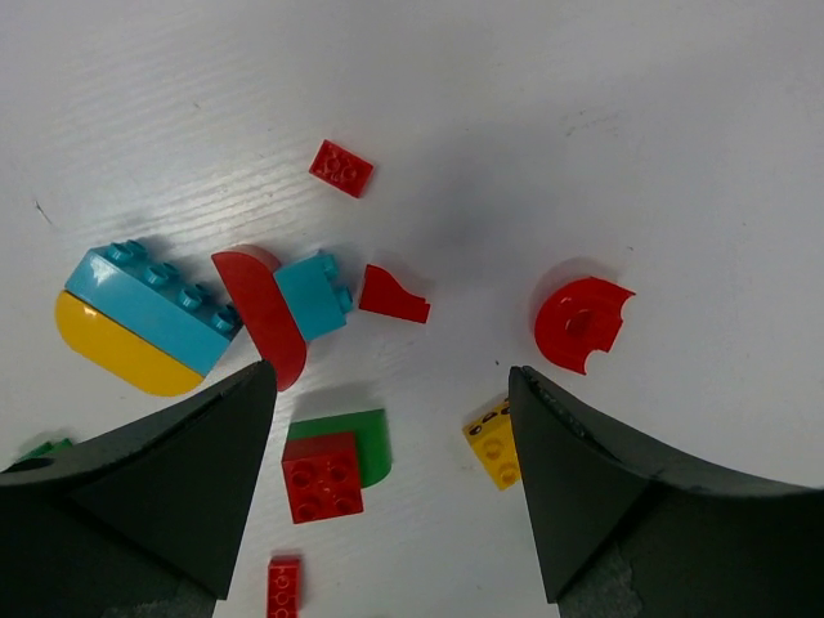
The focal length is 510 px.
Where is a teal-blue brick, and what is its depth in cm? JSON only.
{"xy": [144, 295], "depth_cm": 19.8}
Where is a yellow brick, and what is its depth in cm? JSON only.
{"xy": [487, 434], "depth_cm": 24.6}
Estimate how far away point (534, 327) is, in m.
0.244
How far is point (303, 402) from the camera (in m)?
0.249
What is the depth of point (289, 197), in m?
0.227
